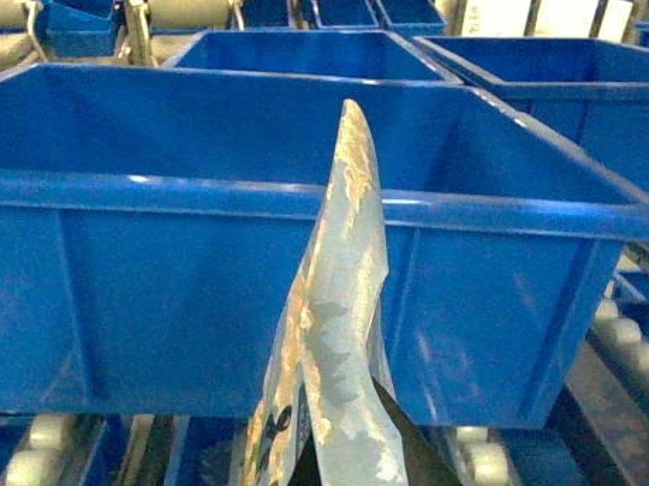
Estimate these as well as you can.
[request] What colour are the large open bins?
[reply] The large open bins are blue.
[request] Estimate depth: the spot at x=472, y=141. In cm, please. Use a full sentence.
[reply] The spot at x=472, y=141 sits 57.6 centimeters from the camera.
[request] Find the distance between the spot at x=156, y=324 and the camera. In cm, please. Use a full sentence.
[reply] The camera sees the spot at x=156, y=324 at a depth of 32.8 centimeters.
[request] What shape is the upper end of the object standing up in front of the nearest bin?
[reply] Its upper end narrows to a rounded tip.
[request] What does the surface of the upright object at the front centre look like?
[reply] It looks worn and patchy, with irregular flaky marks along its edges.
[request] Tell me how far into the scene the spot at x=332, y=387 sits, measured from the camera. In cm, please. Use a full sentence.
[reply] The distance between the camera and the spot at x=332, y=387 comes out to 7.7 centimeters.
[request] So how far away from us is the spot at x=529, y=147 in this picture? In cm, please. Use a full sentence.
[reply] From the lens, the spot at x=529, y=147 is about 45.7 centimeters away.
